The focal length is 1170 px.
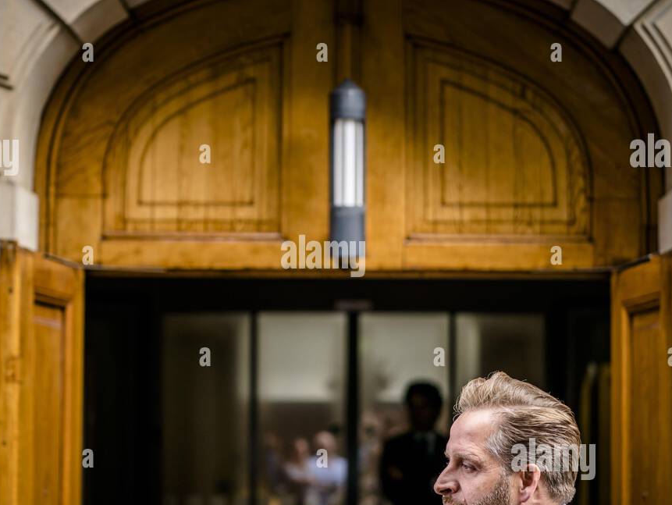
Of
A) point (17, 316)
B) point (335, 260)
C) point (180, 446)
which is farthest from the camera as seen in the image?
point (180, 446)

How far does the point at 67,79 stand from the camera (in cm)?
640

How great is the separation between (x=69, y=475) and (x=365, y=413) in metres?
4.31

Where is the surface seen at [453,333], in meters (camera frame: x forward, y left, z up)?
(9.97, -1.00, -0.69)

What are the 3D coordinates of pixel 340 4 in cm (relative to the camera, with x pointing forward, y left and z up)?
(652, -3, 137)

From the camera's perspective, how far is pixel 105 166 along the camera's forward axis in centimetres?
644

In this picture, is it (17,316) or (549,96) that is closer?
(17,316)

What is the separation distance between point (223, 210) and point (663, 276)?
2.34 m

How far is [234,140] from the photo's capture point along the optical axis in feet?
21.2

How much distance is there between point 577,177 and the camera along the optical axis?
256 inches

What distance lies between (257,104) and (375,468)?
4.50m

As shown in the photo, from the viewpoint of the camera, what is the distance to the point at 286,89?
255 inches

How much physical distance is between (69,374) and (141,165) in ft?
3.98

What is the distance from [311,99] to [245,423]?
430 centimetres

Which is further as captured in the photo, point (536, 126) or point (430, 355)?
point (430, 355)

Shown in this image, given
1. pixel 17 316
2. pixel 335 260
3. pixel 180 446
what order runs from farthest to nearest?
1. pixel 180 446
2. pixel 335 260
3. pixel 17 316

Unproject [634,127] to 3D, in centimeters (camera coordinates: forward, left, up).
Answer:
(648, -164, 68)

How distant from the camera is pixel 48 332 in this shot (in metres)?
5.83

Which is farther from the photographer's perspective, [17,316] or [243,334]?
[243,334]

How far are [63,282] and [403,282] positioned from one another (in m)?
3.99

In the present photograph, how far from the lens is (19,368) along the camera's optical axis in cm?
524

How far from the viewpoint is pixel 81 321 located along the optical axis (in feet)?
20.5

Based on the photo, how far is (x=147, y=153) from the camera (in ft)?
21.2
